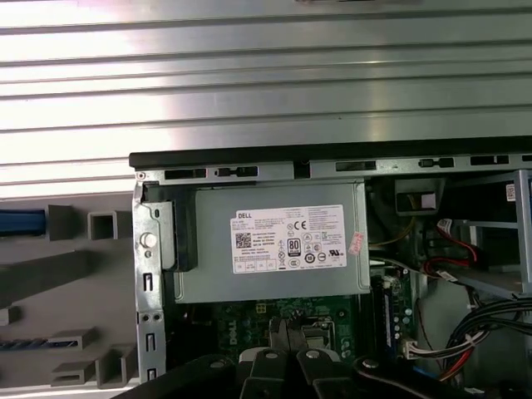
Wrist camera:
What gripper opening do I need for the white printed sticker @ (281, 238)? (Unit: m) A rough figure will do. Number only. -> 0.04
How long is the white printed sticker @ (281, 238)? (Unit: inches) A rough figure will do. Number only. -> 3
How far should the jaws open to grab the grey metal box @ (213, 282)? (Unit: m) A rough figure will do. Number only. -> 0.08
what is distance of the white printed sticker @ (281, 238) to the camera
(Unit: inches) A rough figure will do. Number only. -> 9
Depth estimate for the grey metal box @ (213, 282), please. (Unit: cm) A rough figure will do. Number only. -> 22
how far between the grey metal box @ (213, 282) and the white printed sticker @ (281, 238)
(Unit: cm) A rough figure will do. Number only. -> 5
